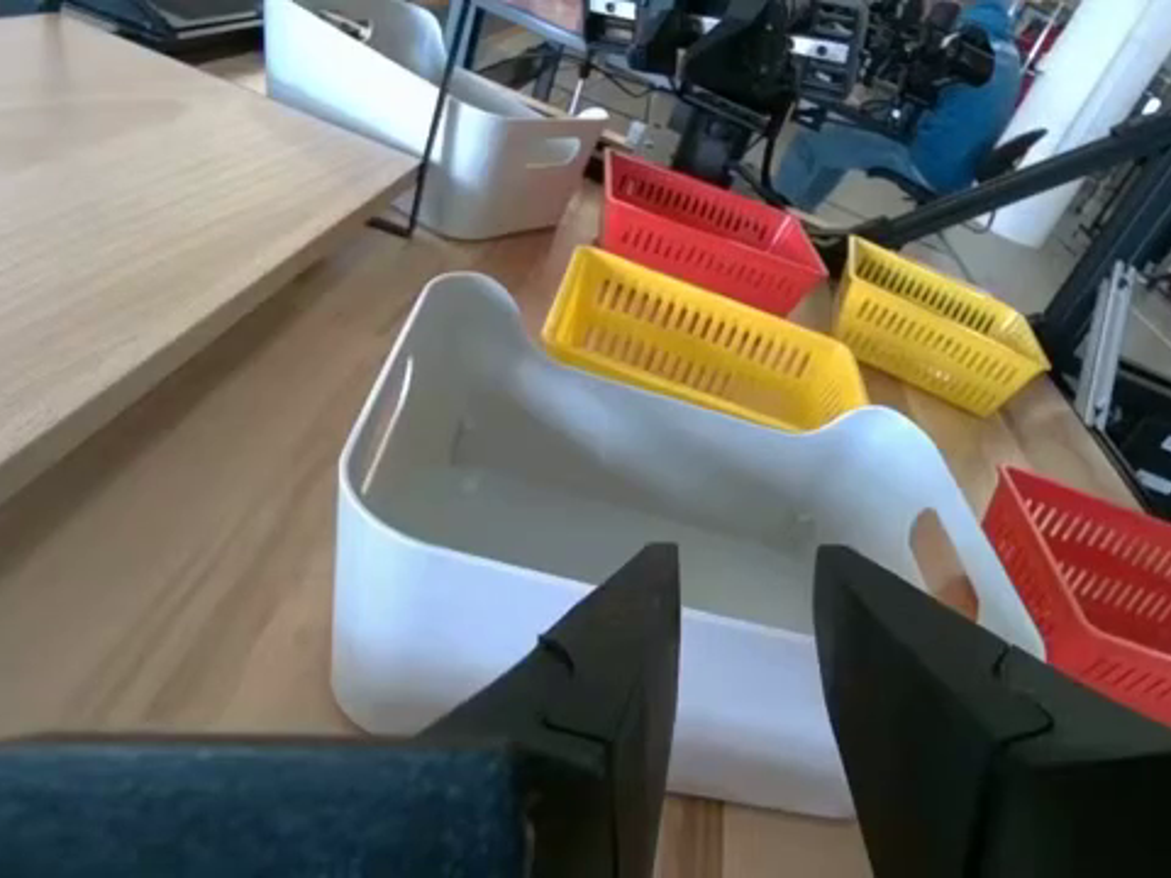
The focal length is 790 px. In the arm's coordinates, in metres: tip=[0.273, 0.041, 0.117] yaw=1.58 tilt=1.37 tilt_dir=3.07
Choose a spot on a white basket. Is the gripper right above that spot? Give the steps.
White basket: at (513, 154)
Where the gripper would land: below the picture
Gap right in the picture ≈ -0.098 m
Gap up in the picture ≈ 0.412 m
Picture right, in the arm's axes = (cos(yaw), sin(yaw)) = (cos(1.58), sin(1.58)) = (-0.009, 1.000)
Picture up, in the arm's axes = (-sin(yaw), cos(yaw)) = (-1.000, -0.009)
Move = gap right · picture right + gap up · picture up = -0.098 · (-0.009, 1.000) + 0.412 · (-1.000, -0.009) = (-0.411, -0.102) m
New position = tip + move = (0.273, 0.041) + (-0.411, -0.102) = (-0.138, -0.061) m
Distance to move = √((-0.411)² + (-0.102)²) = 0.423 m
Lined up (within 0.02 m)? 0.423 ≥ 0.02, so no
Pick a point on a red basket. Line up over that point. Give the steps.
Red basket: at (1167, 623)
Where the gripper would land: below the picture
Gap right in the picture ≈ 0.304 m
Gap up in the picture ≈ 0.217 m
Picture right, in the arm's axes = (cos(yaw), sin(yaw)) = (cos(1.58), sin(1.58)) = (-0.009, 1.000)
Picture up, in the arm's axes = (-sin(yaw), cos(yaw)) = (-1.000, -0.009)
Move = gap right · picture right + gap up · picture up = 0.304 · (-0.009, 1.000) + 0.217 · (-1.000, -0.009) = (-0.220, 0.302) m
New position = tip + move = (0.273, 0.041) + (-0.220, 0.302) = (0.053, 0.343) m
Distance to move = √((-0.220)² + 0.302²) = 0.374 m
Lined up before moving (within 0.02 m)? 0.374 ≥ 0.02, so no
